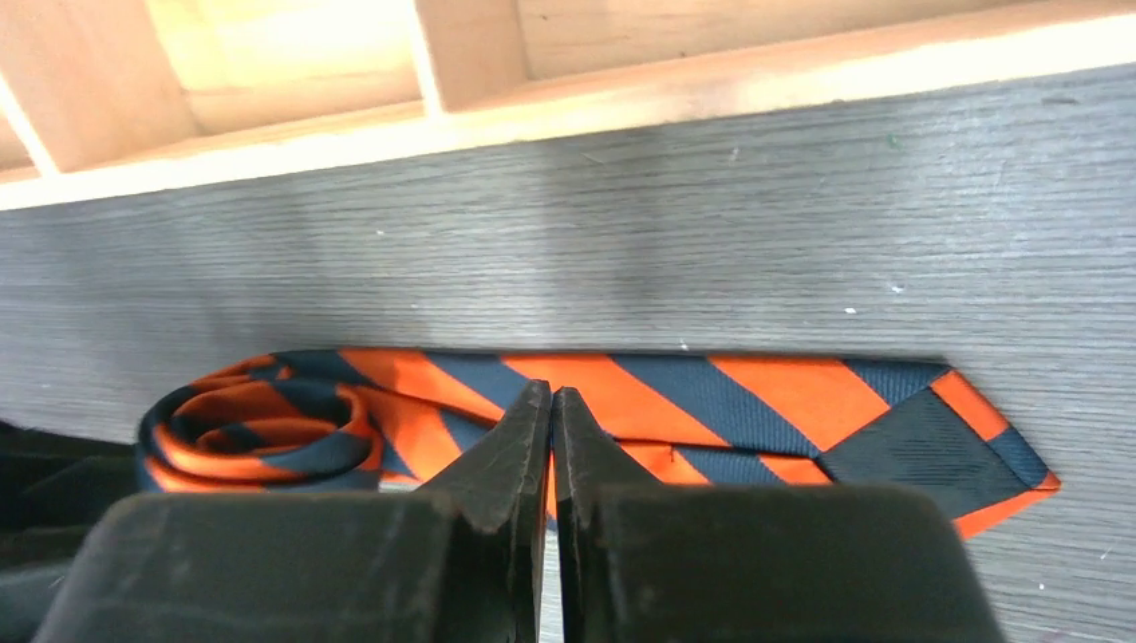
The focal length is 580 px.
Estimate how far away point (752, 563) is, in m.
0.032
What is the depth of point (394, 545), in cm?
3.3
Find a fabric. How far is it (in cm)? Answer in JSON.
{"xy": [306, 421], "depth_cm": 19.0}
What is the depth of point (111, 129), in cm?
15.0
